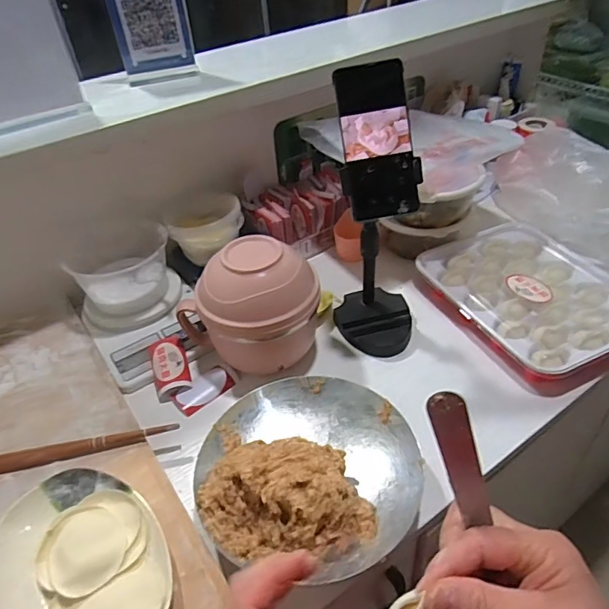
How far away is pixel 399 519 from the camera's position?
45.0 centimetres

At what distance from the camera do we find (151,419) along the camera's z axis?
0.611 meters

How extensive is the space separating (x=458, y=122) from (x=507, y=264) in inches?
9.24

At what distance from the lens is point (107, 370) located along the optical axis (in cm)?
64.7

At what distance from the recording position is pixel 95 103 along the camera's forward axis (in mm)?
640

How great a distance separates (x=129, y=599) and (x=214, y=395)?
25.0cm

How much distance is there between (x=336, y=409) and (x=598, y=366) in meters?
0.366

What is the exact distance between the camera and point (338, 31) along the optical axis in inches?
35.05

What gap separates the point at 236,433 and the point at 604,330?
1.564 feet

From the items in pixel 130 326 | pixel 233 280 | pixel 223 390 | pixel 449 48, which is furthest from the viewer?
pixel 449 48

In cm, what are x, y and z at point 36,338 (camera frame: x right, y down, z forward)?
(-38.1, 4.8, 70.4)

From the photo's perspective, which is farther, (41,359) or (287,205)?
(287,205)

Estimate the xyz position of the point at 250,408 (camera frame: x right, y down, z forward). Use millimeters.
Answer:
(-62, 119, 564)

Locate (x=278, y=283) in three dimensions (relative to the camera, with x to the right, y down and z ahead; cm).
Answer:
(-3.1, -2.4, 57.9)

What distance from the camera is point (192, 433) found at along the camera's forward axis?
0.593 meters

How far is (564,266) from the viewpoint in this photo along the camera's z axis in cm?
72.9

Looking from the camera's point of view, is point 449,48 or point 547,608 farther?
point 449,48

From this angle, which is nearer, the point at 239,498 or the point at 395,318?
the point at 239,498

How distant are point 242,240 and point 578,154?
55.4cm

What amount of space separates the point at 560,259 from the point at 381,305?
0.930 ft

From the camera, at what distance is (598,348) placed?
0.617m

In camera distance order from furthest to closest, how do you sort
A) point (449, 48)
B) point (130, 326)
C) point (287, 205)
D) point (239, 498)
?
point (449, 48)
point (287, 205)
point (130, 326)
point (239, 498)

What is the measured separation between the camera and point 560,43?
1.754 meters
